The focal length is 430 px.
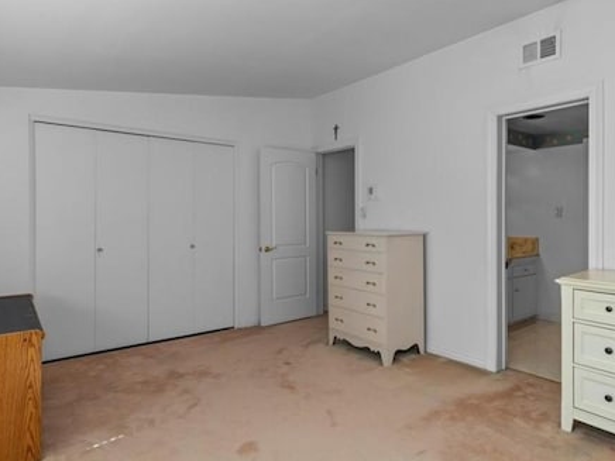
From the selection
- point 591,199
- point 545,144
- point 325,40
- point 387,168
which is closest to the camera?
point 591,199

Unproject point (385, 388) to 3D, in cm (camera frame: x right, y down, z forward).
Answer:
(55, 109, 295)

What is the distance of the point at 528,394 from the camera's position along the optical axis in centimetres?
272

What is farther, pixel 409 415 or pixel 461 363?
pixel 461 363

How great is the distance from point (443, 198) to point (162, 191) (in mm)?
2633

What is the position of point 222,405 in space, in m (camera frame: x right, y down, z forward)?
(-0.53, 1.10, 2.83)

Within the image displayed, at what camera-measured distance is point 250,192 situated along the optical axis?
15.6 ft

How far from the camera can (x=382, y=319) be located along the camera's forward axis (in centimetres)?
340

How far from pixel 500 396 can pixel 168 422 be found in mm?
2050

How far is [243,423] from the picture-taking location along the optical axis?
2560mm

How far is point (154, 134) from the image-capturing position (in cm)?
423

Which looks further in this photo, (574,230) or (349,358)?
(574,230)

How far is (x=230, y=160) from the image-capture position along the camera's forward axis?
4651mm

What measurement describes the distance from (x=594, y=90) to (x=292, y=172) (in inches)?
122

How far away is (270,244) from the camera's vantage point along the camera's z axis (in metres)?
4.76

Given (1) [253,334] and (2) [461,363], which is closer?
(2) [461,363]

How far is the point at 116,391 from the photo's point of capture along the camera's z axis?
3155 mm

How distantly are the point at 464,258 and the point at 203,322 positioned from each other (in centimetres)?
270

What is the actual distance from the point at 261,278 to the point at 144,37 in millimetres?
2619

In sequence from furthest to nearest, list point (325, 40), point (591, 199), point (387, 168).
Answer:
point (387, 168), point (325, 40), point (591, 199)

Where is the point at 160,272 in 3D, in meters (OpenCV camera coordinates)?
(-1.38, 0.40, 4.31)

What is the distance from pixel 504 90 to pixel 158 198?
3185mm

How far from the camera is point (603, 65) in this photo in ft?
7.87
